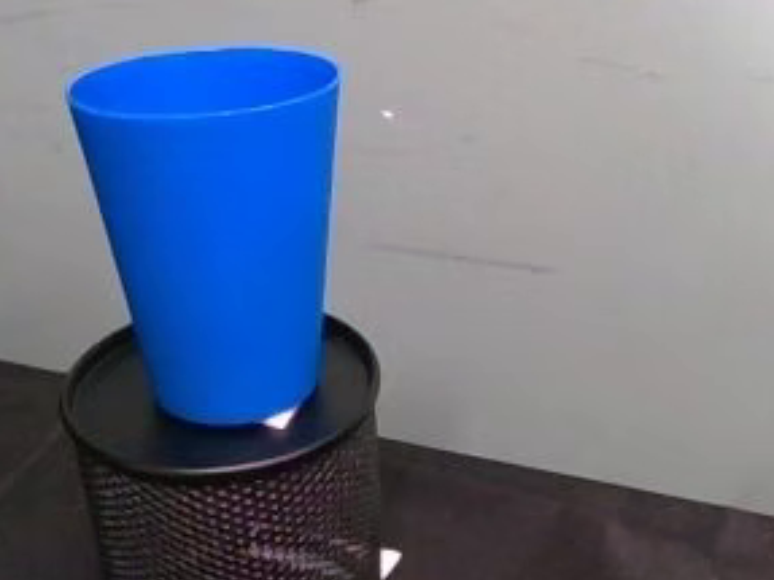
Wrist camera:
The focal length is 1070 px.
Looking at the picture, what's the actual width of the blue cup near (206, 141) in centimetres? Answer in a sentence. Measured across, the blue cup near (206, 141) comes to 5.1 centimetres.
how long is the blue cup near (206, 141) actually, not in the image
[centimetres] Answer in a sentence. The longest measurement of the blue cup near (206, 141) is around 9.5 centimetres.
